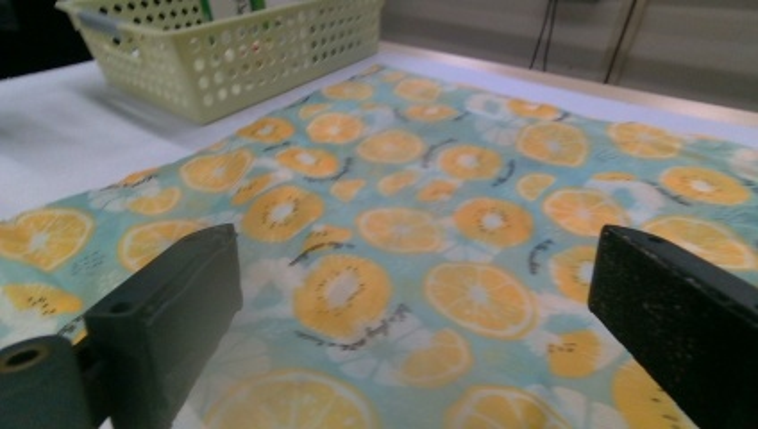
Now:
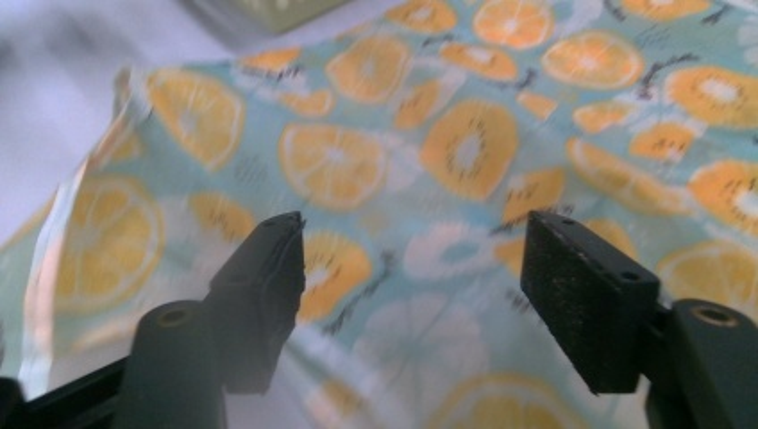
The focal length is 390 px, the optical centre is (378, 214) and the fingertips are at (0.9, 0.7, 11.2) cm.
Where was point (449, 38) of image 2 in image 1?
[287, 144]
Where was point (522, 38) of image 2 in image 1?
[343, 136]
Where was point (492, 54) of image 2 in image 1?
[318, 157]
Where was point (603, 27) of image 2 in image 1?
[396, 127]
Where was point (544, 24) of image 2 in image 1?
[357, 128]
